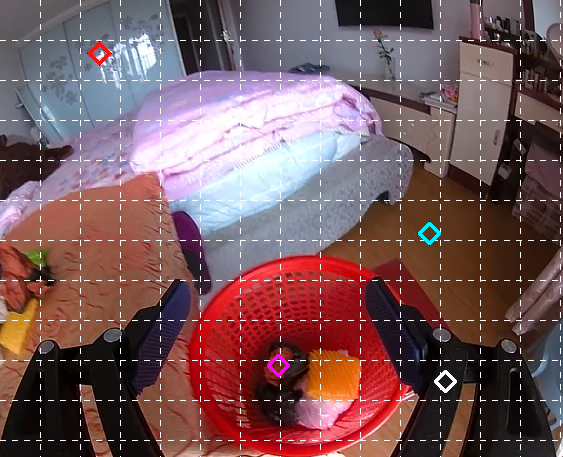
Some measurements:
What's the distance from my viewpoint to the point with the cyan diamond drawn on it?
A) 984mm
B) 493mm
A) 984mm
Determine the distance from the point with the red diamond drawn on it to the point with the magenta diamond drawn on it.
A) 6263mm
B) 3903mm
B) 3903mm
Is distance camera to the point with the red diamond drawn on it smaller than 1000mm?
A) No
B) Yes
A) No
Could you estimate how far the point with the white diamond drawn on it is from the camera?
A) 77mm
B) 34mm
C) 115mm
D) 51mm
D) 51mm
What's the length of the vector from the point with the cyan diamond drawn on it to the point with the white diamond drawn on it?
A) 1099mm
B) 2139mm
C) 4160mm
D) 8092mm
A) 1099mm
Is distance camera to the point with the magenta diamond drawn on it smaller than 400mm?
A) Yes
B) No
A) Yes
